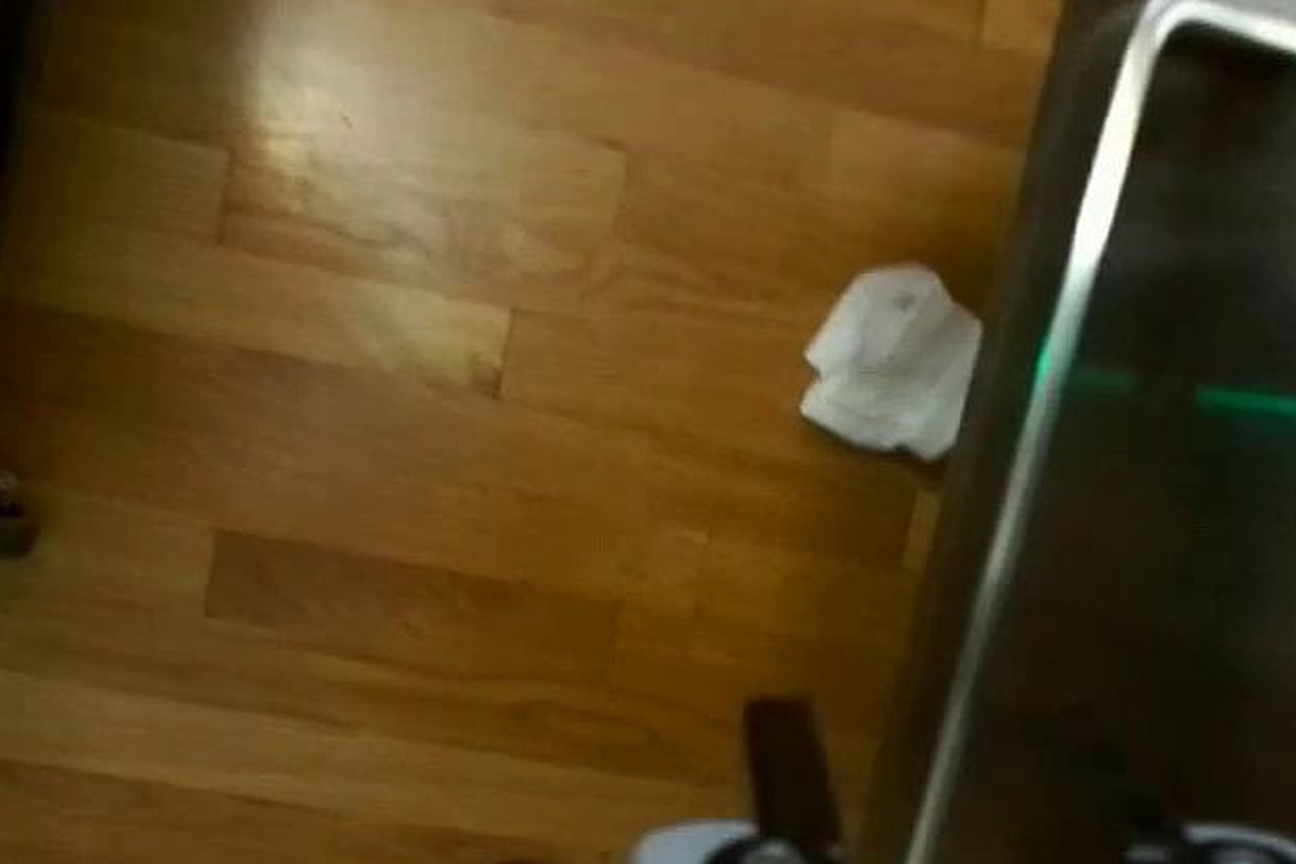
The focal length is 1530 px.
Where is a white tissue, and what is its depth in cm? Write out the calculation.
Position in the image: (890, 355)
Endpoints: (866, 448), (913, 266)
Apparent size = √((913 - 866)² + (448 - 266)²) = 188 px
Physical size ≈ 12.1 cm
Depth = focal length × physical size / apparent size = 1530 × 12.1 / 188 = 98.5 cm
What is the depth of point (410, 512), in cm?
98.5
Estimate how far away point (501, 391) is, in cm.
98.0
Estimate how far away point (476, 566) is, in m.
1.00
